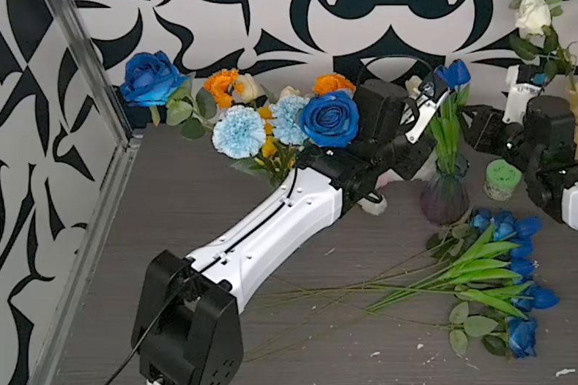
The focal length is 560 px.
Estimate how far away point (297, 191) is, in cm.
59.5
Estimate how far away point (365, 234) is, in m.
1.07
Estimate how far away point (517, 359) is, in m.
0.89
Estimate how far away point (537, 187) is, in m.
0.73
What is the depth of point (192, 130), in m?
0.73
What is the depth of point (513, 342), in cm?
88.2
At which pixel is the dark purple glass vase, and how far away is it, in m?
(445, 199), 1.033 m
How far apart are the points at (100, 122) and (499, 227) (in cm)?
86.2
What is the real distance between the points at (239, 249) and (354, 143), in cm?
21.1
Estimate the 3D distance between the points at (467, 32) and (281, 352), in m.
0.70
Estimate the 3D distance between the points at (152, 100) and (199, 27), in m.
0.48
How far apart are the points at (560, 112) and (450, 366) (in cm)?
44.1
